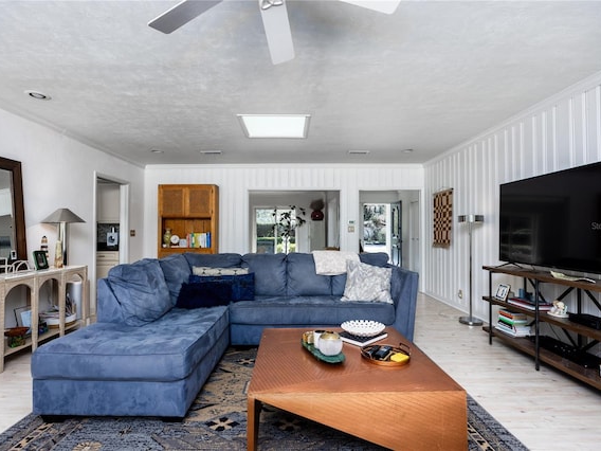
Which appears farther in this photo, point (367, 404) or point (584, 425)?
point (584, 425)

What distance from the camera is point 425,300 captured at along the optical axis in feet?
19.0

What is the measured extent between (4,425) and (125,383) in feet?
2.55

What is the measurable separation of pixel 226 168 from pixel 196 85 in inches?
143

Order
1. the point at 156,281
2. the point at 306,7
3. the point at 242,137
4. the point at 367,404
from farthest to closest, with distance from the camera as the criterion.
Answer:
the point at 242,137 > the point at 156,281 > the point at 306,7 > the point at 367,404

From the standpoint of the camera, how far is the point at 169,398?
78.1 inches

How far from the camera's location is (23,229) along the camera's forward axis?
11.3ft

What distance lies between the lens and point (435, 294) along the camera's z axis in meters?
5.95

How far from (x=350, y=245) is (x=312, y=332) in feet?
14.5

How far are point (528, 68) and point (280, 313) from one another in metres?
2.91

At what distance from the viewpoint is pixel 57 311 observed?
364cm

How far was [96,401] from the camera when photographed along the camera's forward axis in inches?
78.0

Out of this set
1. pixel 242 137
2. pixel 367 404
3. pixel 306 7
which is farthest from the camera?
pixel 242 137

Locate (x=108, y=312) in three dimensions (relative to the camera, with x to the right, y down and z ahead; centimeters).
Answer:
(-147, 67, 259)

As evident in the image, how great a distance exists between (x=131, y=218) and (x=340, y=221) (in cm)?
381

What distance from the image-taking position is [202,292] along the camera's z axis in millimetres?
3331

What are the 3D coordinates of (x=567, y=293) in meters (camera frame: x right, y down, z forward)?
(2.23, 0.57, 2.93)

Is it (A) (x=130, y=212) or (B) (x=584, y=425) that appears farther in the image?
(A) (x=130, y=212)

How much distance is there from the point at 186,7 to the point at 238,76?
1.34 metres

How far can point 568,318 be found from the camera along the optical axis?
2753 millimetres

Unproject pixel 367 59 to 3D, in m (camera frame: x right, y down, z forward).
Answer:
(0.49, -1.21, 2.53)

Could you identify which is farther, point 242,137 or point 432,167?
point 432,167

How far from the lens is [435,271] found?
599 cm
